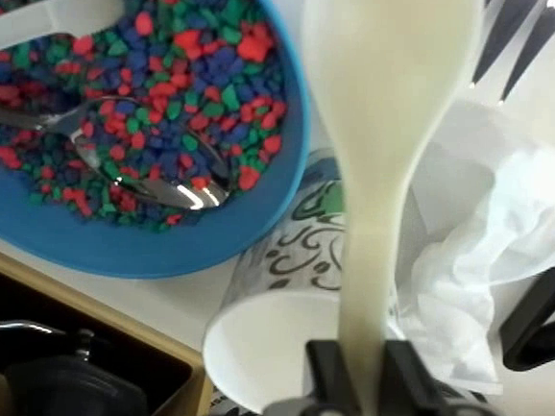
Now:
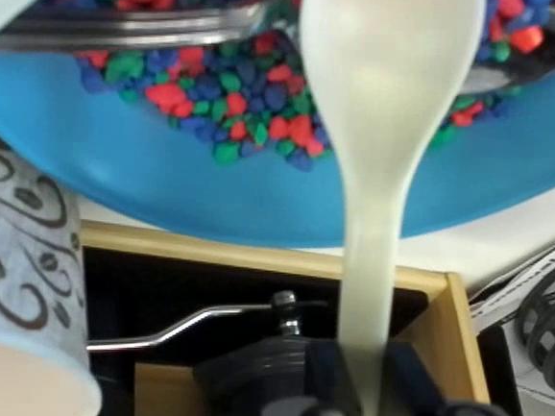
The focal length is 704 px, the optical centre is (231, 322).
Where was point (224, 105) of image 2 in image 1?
[40, 170]
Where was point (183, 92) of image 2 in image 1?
[17, 155]
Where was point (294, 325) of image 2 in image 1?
[86, 353]
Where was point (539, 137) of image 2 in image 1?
[203, 240]
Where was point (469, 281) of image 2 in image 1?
hidden
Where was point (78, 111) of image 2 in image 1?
out of view
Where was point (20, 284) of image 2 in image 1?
out of view
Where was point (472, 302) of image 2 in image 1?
hidden
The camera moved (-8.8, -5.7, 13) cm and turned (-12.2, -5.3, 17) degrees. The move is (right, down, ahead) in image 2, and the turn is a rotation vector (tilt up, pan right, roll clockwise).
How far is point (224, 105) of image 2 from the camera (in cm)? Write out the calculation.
Match in image 1: (40, 170)
Lens distortion: small
Without the rotation = (40, 170) rotated by (12.2, 5.3, -17) degrees = (38, 69)
Parallax in x = 38 - 224 = -186 px
Pixels from centre = 38 - 231 = -193 px
Depth = (focal length * move right - pixels from centre * move ahead) / parallax = (704 * (-8.8) - (-193) * 13) / (-186) = (-6195.2 - (-2509)) / (-186) = -3686.2 / (-186) = 19.8 cm
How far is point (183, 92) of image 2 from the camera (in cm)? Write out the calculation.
Match in image 1: (17, 155)
Lens distortion: small
Without the rotation = (17, 155) rotated by (12.2, 5.3, -17) degrees = (11, 61)
Parallax in x = 11 - 183 = -172 px
Pixels from centre = 11 - 231 = -220 px
Depth = (focal length * move right - pixels from centre * move ahead) / parallax = (704 * (-8.8) - (-220) * 13) / (-172) = (-6195.2 - (-2860)) / (-172) = -3335.2 / (-172) = 19.4 cm
